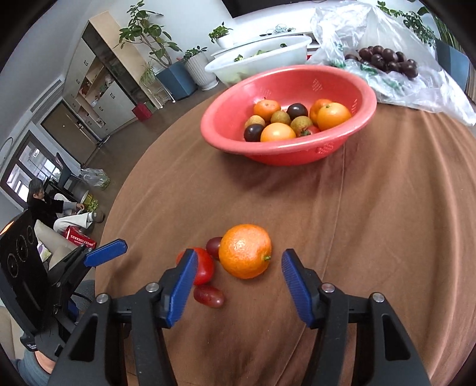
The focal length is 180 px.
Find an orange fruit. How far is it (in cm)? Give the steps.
Location: (245, 247)
Edge pixels: (244, 224), (244, 278)
Size in the image = 278 - 224 = 54 px
Actual size: about 3.8 cm
Depth = focal length * actual size / size in the image = 180 * 3.8 / 54 = 12.7 cm
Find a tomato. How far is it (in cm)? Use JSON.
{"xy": [205, 270], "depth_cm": 13.5}
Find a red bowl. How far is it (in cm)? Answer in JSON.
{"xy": [305, 83], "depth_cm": 20.3}
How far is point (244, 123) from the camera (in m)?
0.233
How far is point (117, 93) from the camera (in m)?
2.326
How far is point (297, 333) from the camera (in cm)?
9.9
